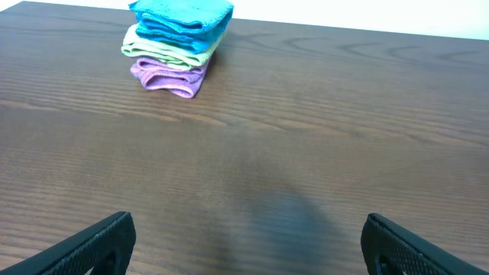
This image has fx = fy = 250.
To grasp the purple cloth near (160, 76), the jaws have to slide left.
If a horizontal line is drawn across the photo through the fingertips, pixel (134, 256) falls below it.
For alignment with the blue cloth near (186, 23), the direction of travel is left.
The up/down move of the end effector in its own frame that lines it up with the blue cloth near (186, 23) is 6.5 cm up.
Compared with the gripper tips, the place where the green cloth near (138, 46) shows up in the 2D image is higher.
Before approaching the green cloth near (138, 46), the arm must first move 14.4 cm to the left and 3.6 cm up.
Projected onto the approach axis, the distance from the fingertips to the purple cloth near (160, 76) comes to 27.6 cm.
